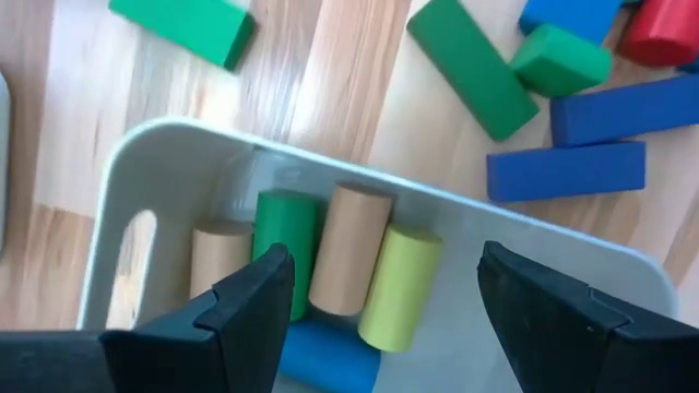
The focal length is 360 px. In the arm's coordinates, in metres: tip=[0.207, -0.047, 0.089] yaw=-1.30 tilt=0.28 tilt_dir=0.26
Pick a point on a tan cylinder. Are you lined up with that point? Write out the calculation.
Tan cylinder: at (350, 246)
Going straight down, the gripper lands at: (374, 233)
Gap right in the picture ≈ -0.012 m
Gap up in the picture ≈ -0.006 m
Picture right, in the arm's axes = (cos(yaw), sin(yaw)) = (cos(-1.30), sin(-1.30)) = (0.267, -0.964)
Picture up, in the arm's axes = (-sin(yaw), cos(yaw)) = (0.964, 0.267)
Move = gap right × picture right + gap up × picture up = -0.012 × (0.267, -0.964) + (-0.006) × (0.964, 0.267) = (-0.009, 0.010) m
Target = tip + move = (0.207, -0.047) + (-0.009, 0.010) = (0.198, -0.037) m
Distance to move = √((-0.009)² + 0.010²) = 0.013 m
Lined up (within 0.02 m)? 0.013 < 0.02, so yes
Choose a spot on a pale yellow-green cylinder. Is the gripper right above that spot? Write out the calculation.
Pale yellow-green cylinder: at (399, 285)
Going straight down, the gripper lands at: (374, 233)
Gap right in the picture ≈ 0.012 m
Gap up in the picture ≈ -0.025 m
Picture right, in the arm's axes = (cos(yaw), sin(yaw)) = (cos(-1.30), sin(-1.30)) = (0.267, -0.964)
Picture up, in the arm's axes = (-sin(yaw), cos(yaw)) = (0.964, 0.267)
Move = gap right × picture right + gap up × picture up = 0.012 × (0.267, -0.964) + (-0.025) × (0.964, 0.267) = (-0.021, -0.018) m
Target = tip + move = (0.207, -0.047) + (-0.021, -0.018) = (0.186, -0.065) m
Distance to move = √((-0.021)² + (-0.018)²) = 0.028 m
Lined up (within 0.02 m)? 0.028 ≥ 0.02, so no
